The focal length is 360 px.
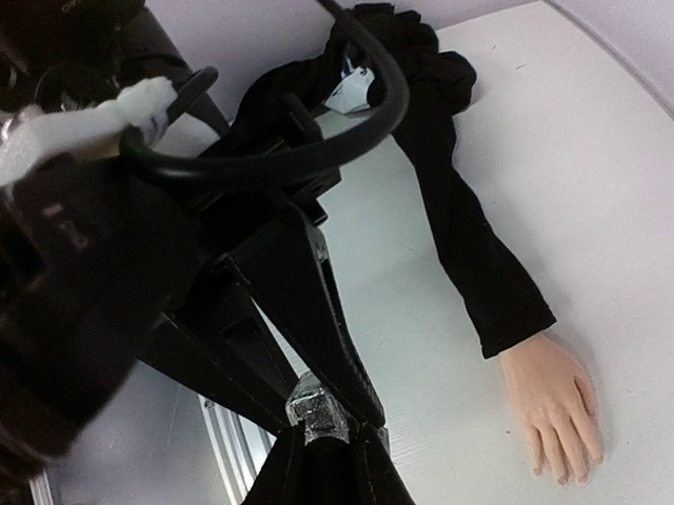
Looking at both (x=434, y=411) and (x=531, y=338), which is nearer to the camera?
(x=531, y=338)

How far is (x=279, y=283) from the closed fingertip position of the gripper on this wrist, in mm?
46

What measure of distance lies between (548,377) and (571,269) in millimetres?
134

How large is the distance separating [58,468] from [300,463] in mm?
681

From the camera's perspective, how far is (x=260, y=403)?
0.342ft

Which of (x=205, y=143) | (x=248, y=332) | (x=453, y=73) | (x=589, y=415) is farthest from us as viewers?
(x=453, y=73)

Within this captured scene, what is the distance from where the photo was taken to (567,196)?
0.382 m

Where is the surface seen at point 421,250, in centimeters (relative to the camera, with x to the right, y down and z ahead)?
(10.7, -0.3, 41.1)

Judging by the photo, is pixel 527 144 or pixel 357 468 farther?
pixel 527 144

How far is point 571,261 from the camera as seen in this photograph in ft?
1.165

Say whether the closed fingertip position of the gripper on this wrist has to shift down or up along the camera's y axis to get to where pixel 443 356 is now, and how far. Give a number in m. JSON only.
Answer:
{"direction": "down", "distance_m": 0.058}

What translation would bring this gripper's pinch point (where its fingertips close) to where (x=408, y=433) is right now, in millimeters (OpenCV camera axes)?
(81, 139, 249)

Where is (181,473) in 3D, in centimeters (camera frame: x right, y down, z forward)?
(-19.0, 28.5, 38.2)

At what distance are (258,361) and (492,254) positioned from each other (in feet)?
1.020

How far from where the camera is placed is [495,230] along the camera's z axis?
1.295ft

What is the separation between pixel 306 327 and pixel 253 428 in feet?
1.127

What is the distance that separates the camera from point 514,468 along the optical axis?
296 mm

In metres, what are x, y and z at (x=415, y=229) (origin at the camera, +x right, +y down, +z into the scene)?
(0.103, -0.028, 0.423)

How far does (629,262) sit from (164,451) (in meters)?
0.633

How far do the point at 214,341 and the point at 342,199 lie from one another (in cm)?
38.1

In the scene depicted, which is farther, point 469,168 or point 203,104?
point 469,168

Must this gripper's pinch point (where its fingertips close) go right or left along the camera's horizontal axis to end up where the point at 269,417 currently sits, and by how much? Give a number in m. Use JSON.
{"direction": "left", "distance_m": 0.021}

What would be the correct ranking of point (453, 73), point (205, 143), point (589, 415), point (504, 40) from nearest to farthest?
point (205, 143), point (589, 415), point (453, 73), point (504, 40)

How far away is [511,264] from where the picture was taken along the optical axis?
1.157 ft

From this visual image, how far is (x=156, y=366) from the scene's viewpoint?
0.097 metres

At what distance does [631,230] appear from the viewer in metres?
0.341

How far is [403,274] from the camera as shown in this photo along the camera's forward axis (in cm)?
40.8
